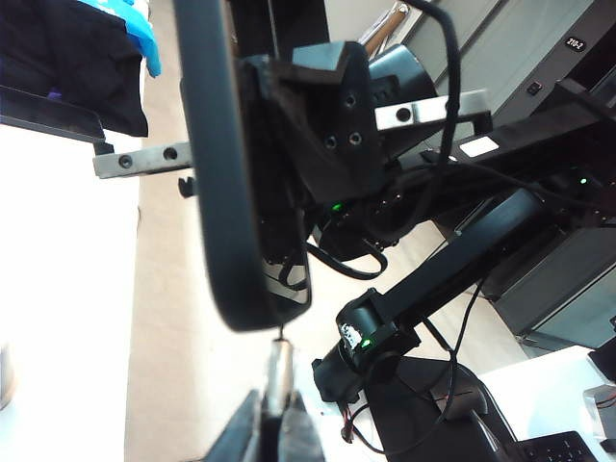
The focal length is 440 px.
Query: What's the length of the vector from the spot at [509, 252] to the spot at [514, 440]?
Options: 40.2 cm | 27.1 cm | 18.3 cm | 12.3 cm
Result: 40.2 cm
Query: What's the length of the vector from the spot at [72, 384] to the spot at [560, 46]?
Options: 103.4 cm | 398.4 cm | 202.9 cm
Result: 398.4 cm
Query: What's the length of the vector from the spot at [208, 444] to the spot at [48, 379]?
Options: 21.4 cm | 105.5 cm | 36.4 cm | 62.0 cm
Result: 105.5 cm
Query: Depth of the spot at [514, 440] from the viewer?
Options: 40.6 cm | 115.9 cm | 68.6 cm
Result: 68.6 cm
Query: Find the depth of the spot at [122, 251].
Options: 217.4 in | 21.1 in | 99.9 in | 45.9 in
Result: 21.1 in
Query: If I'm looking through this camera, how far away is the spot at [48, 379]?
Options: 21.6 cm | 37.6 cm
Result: 37.6 cm
